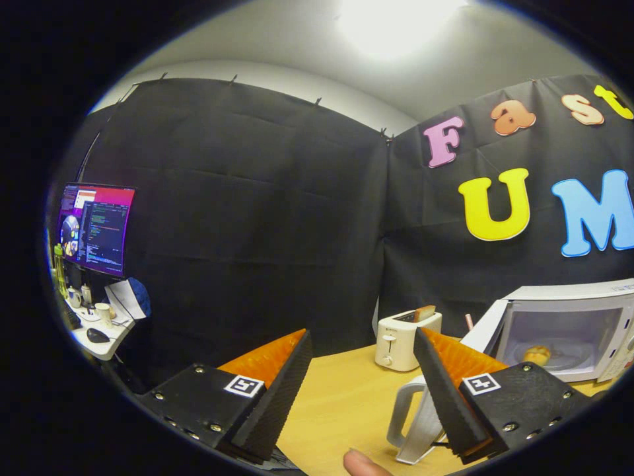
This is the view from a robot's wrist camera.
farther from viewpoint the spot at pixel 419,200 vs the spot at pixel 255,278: The spot at pixel 419,200
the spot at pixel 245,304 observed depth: 78.2 centimeters
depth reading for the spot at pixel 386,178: 116.5 centimeters
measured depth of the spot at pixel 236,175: 81.7 centimeters
